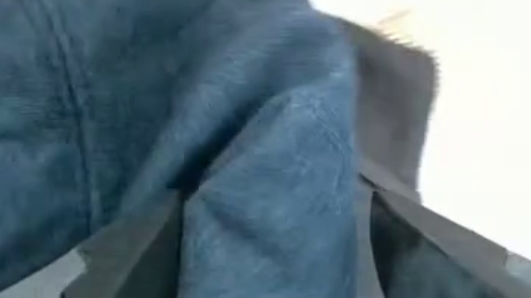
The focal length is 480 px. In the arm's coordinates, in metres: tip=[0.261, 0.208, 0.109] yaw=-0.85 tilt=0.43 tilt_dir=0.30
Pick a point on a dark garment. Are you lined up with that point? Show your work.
Dark garment: at (272, 246)
Where the gripper would land: (282, 214)
Gap right in the picture ~ -0.006 m
Gap up in the picture ~ -0.004 m
Picture right, in the arm's axes = (cos(yaw), sin(yaw)) = (cos(-0.85), sin(-0.85)) = (0.660, -0.751)
Picture up, in the arm's axes = (-sin(yaw), cos(yaw)) = (0.751, 0.660)
Move = gap right * picture right + gap up * picture up = -0.006 * (0.660, -0.751) + (-0.004) * (0.751, 0.660) = (-0.007, 0.002) m
New position = tip + move = (0.261, 0.208) + (-0.007, 0.002) = (0.254, 0.210) m
Length of the move = sqrt((-0.007)**2 + 0.002**2) = 0.007 m
Lined up (within 0.02 m)? 0.007 < 0.02, so yes
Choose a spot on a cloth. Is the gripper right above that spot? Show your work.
Cloth: at (58, 126)
Where the gripper would land: (282, 214)
Gap right in the picture ~ -0.048 m
Gap up in the picture ~ 0.020 m
Picture right, in the arm's axes = (cos(yaw), sin(yaw)) = (cos(-0.85), sin(-0.85)) = (0.660, -0.751)
Picture up, in the arm's axes = (-sin(yaw), cos(yaw)) = (0.751, 0.660)
Move = gap right * picture right + gap up * picture up = -0.048 * (0.660, -0.751) + 0.020 * (0.751, 0.660) = (-0.017, 0.049) m
New position = tip + move = (0.261, 0.208) + (-0.017, 0.049) = (0.244, 0.257) m
Length of the move = sqrt((-0.017)**2 + 0.049**2) = 0.052 m
Lined up (within 0.02 m)? 0.052 >= 0.02, so no
